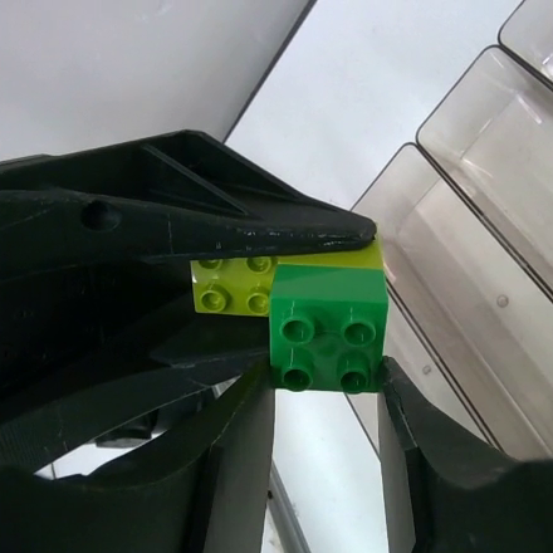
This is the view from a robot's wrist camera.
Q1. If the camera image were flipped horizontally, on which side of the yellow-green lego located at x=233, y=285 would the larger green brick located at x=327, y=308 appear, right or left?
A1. Left.

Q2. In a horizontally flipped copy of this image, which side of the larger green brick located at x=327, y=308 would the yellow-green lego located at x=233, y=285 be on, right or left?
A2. Right.

